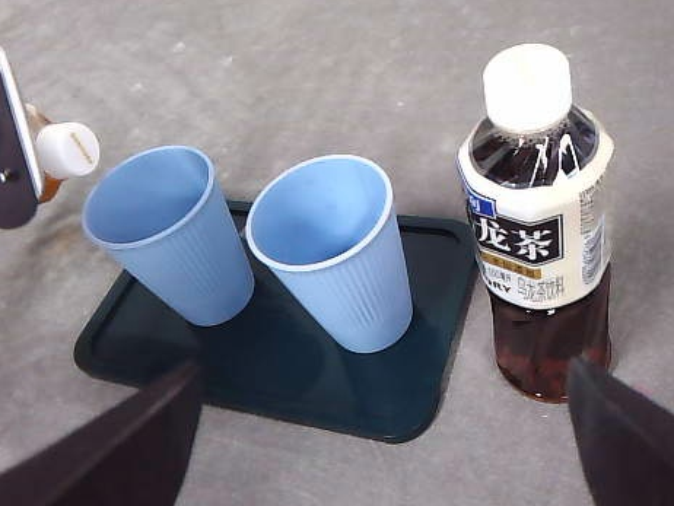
* **more remote of the tray at x=272, y=374 and point x=593, y=314:** The tray at x=272, y=374.
* **more distant of the dark bottle / point x=604, y=25:** Point x=604, y=25.
* **camera-to-point x=534, y=304 distance:** 28.9 cm.
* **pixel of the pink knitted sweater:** No pink knitted sweater visible.
